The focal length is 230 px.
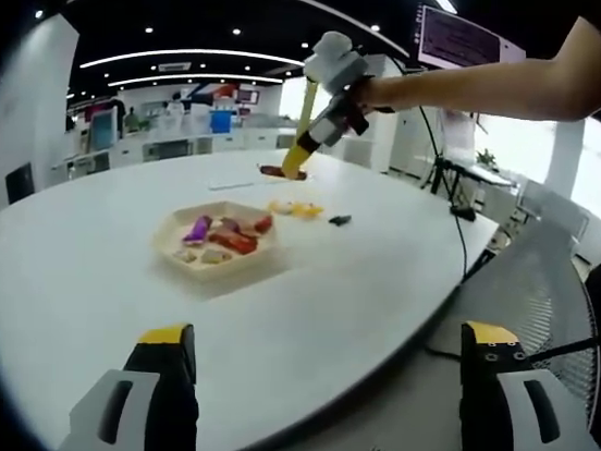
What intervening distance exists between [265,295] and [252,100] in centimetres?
563.5

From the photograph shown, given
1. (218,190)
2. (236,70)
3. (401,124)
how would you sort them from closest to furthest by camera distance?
(218,190), (401,124), (236,70)

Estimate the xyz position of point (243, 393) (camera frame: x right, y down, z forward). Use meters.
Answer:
(-0.053, 0.142, 0.153)

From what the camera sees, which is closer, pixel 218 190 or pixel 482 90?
pixel 482 90

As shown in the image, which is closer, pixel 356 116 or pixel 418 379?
pixel 418 379

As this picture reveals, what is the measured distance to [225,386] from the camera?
0.517ft

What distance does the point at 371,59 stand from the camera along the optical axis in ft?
11.160

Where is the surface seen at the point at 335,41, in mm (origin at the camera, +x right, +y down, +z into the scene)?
(35, -220, 208)

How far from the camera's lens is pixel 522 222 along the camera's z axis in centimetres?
208.0

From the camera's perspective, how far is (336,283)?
300 millimetres

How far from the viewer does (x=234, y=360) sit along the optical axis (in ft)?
0.606

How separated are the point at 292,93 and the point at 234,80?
5.882 feet

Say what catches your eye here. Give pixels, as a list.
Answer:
- round white table (99, 290)

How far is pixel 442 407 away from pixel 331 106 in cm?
35.5

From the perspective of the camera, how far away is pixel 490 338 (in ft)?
0.227

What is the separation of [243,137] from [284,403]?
8.494ft

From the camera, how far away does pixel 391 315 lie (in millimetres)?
247

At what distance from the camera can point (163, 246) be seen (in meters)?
0.310
